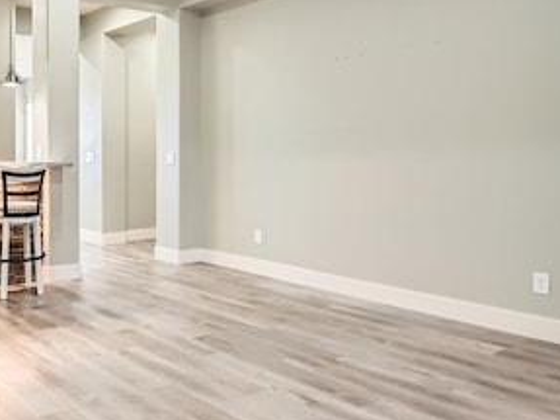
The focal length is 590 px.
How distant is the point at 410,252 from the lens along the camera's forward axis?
4.90 m

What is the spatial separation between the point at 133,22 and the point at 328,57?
10.3ft

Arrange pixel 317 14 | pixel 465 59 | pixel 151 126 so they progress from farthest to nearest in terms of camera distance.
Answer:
pixel 151 126, pixel 317 14, pixel 465 59

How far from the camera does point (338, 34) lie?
5.21m

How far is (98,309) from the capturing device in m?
4.45

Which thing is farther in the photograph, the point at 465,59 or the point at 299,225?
the point at 299,225

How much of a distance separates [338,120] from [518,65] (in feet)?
4.75

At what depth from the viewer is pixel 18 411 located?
2.63 metres

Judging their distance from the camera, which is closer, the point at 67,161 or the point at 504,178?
the point at 504,178

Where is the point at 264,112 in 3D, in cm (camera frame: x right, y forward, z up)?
(-17, 586, 97)

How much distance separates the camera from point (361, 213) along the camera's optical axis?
5182mm

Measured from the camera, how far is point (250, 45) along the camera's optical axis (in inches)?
233

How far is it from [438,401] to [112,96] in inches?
237

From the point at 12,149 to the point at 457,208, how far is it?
207 inches

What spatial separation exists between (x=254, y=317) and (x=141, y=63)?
4818 mm

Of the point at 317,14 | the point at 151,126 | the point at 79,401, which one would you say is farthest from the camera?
the point at 151,126

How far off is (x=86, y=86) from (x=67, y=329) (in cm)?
498

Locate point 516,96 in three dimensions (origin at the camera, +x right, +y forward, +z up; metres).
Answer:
(1.51, 4.31, 0.77)

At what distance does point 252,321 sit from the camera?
437 centimetres

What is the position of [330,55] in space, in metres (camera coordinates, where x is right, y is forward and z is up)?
(0.42, 5.28, 1.35)

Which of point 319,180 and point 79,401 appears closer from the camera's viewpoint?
point 79,401

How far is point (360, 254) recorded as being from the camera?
5.22 m

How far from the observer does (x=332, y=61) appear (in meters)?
5.27
